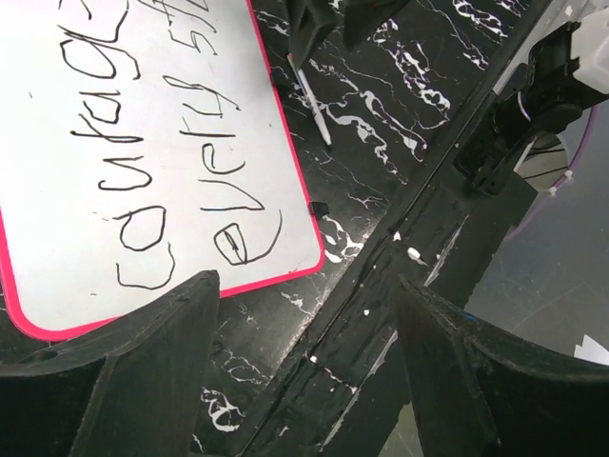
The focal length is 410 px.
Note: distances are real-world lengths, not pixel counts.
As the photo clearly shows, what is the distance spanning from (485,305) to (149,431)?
1.548ft

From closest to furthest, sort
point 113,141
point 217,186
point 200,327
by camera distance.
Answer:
point 200,327
point 113,141
point 217,186

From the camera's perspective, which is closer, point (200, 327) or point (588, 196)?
point (200, 327)

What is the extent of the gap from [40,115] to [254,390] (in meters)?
0.30

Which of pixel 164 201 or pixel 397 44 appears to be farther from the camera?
pixel 397 44

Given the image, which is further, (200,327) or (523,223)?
(523,223)

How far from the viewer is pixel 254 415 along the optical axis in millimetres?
410

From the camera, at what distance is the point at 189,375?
4.57 inches

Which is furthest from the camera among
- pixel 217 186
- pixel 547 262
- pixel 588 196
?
pixel 588 196

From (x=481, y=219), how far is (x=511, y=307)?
113 mm

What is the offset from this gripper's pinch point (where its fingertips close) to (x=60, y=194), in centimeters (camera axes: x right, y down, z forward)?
(-15.9, -4.1, 12.0)

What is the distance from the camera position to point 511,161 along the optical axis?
0.53m

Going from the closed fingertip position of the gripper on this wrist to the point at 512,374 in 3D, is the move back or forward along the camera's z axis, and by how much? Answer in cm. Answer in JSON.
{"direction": "back", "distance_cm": 8.7}

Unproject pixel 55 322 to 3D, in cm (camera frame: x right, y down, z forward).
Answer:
(-14.8, 5.6, 24.5)

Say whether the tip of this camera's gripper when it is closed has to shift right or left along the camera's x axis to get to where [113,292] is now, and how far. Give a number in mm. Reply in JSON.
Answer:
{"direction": "left", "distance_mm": 126}

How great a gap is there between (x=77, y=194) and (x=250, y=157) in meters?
0.17

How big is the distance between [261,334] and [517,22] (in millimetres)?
567

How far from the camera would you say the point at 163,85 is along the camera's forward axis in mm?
353

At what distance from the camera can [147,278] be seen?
0.29 m

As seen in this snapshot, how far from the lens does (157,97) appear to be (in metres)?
0.34

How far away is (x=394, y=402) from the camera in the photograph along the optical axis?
439mm

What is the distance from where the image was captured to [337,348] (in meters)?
0.44

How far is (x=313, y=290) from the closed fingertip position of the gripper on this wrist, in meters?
0.30

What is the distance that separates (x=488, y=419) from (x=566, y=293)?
53.7 centimetres

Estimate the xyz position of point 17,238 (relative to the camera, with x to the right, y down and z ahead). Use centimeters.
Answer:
(-17.0, 0.6, 24.4)

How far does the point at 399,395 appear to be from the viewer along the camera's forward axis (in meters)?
0.44

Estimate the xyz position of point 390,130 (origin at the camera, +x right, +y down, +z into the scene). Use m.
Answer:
(0.107, -0.121, 0.510)
